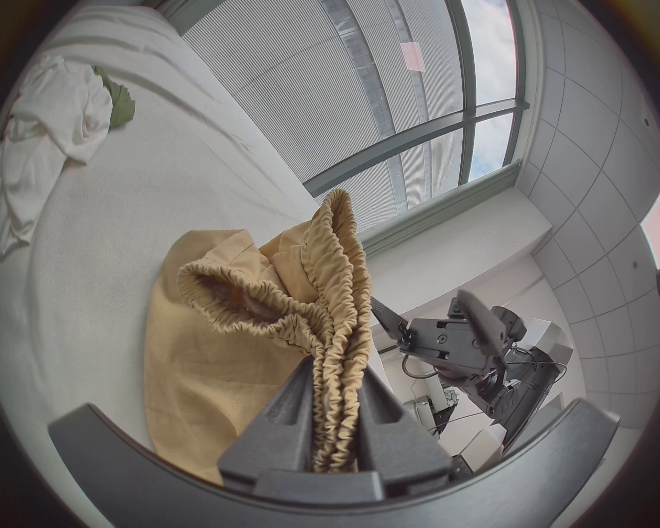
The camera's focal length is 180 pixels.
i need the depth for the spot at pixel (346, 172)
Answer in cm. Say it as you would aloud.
one hundred twenty-four centimetres

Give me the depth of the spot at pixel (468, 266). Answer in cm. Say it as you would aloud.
one hundred sixty-two centimetres

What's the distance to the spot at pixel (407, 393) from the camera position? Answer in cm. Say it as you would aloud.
one hundred eighty-seven centimetres

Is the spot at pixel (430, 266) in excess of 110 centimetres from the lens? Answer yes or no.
yes

